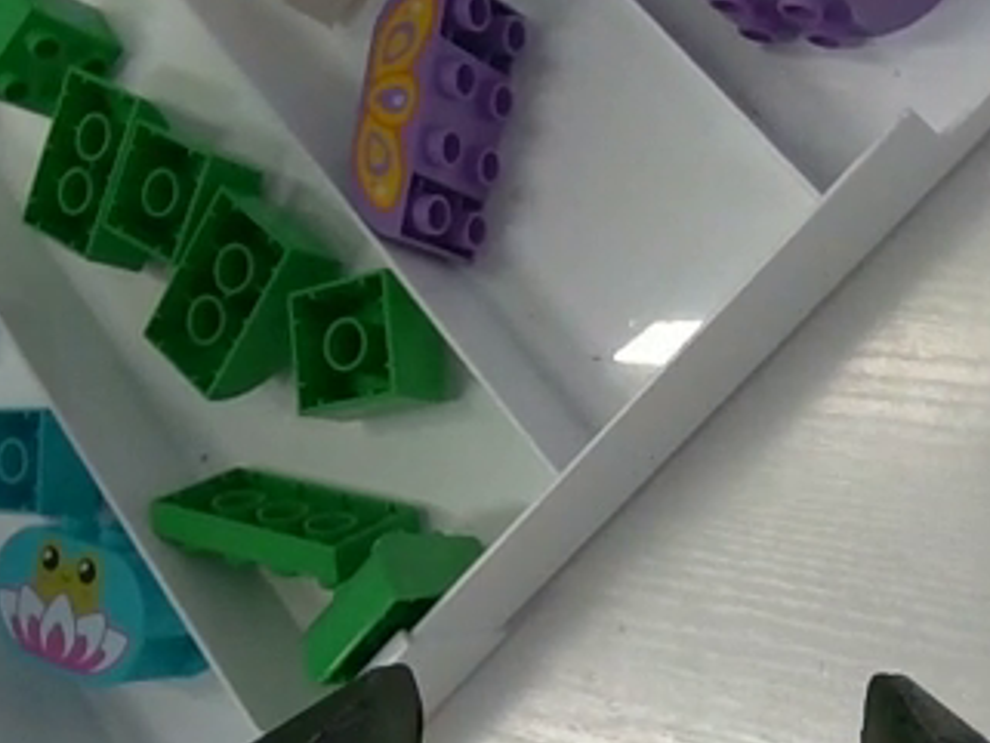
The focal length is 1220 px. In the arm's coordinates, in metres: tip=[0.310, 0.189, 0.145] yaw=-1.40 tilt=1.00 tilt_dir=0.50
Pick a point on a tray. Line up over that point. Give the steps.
Tray: at (704, 180)
Spot straight below the gripper: (926, 659)
Error right in the picture ≈ -0.049 m
Error up in the picture ≈ 0.111 m
Picture right, in the arm's axes = (cos(yaw), sin(yaw)) = (cos(-1.40), sin(-1.40)) = (0.170, -0.985)
Picture up, in the arm's axes = (-sin(yaw), cos(yaw)) = (0.985, 0.170)
Move = error right × picture right + error up × picture up = -0.049 × (0.170, -0.985) + 0.111 × (0.985, 0.170) = (0.101, 0.067) m
New position = tip + move = (0.310, 0.189) + (0.101, 0.067) = (0.411, 0.256) m
Distance to move = √(0.101² + 0.067²) = 0.121 m
Already lined up (within 0.02 m)? 0.121 ≥ 0.02, so no
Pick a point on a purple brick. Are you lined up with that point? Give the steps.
Purple brick: at (439, 97)
Spot straight below the gripper: (926, 659)
Error right in the picture ≈ -0.103 m
Error up in the picture ≈ 0.129 m
Picture right, in the arm's axes = (cos(yaw), sin(yaw)) = (cos(-1.40), sin(-1.40)) = (0.170, -0.985)
Picture up, in the arm's axes = (-sin(yaw), cos(yaw)) = (0.985, 0.170)
Move = error right × picture right + error up × picture up = -0.103 × (0.170, -0.985) + 0.129 × (0.985, 0.170) = (0.110, 0.123) m
New position = tip + move = (0.310, 0.189) + (0.110, 0.123) = (0.420, 0.312) m
Distance to move = √(0.110² + 0.123²) = 0.165 m
Lined up (within 0.02 m)? 0.165 ≥ 0.02, so no
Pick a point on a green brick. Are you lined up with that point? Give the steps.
Green brick: at (26, 32)
Spot straight below the gripper: (926, 659)
Error right in the picture ≈ -0.242 m
Error up in the picture ≈ 0.173 m
Picture right, in the arm's axes = (cos(yaw), sin(yaw)) = (cos(-1.40), sin(-1.40)) = (0.170, -0.985)
Picture up, in the arm's axes = (-sin(yaw), cos(yaw)) = (0.985, 0.170)
Move = error right × picture right + error up × picture up = -0.242 × (0.170, -0.985) + 0.173 × (0.985, 0.170) = (0.129, 0.268) m
New position = tip + move = (0.310, 0.189) + (0.129, 0.268) = (0.439, 0.457) m
Distance to move = √(0.129² + 0.268²) = 0.297 m
Lined up (within 0.02 m)? 0.297 ≥ 0.02, so no
